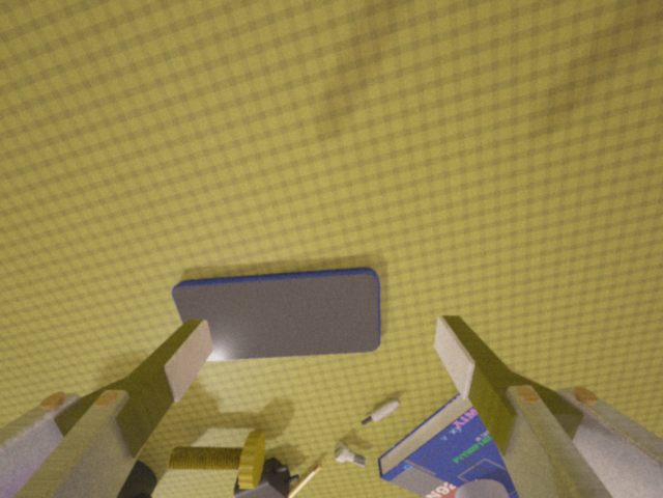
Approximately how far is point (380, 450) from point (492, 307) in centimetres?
18.1

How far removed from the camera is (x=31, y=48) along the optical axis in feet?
0.408

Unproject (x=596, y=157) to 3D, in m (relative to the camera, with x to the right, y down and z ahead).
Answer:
(0.152, -0.053, 0.139)

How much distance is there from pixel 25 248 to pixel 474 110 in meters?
0.298

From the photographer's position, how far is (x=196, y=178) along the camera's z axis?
14.7cm

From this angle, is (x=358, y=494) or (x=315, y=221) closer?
(x=315, y=221)

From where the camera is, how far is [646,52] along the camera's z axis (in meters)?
0.121

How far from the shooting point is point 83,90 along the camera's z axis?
131 millimetres

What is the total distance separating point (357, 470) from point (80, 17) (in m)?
0.396

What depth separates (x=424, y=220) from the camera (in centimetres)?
15.4

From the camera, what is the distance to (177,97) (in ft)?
0.431

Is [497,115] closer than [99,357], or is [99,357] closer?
[497,115]

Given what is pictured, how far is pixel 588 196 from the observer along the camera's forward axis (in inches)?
5.79

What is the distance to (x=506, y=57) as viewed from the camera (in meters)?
0.123

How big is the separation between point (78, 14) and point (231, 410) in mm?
282

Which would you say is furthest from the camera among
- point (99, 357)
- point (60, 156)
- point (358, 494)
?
point (358, 494)

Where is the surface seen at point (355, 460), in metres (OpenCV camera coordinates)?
(0.023, 0.197, 0.227)

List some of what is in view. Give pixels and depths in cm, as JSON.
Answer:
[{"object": "plug", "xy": [382, 410], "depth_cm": 20.7}, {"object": "bolt", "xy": [345, 453], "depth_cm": 22.1}, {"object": "phone", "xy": [286, 312], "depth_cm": 17.1}, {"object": "charger", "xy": [268, 481], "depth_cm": 22.5}, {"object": "screwdriver", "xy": [301, 482], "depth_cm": 24.6}]
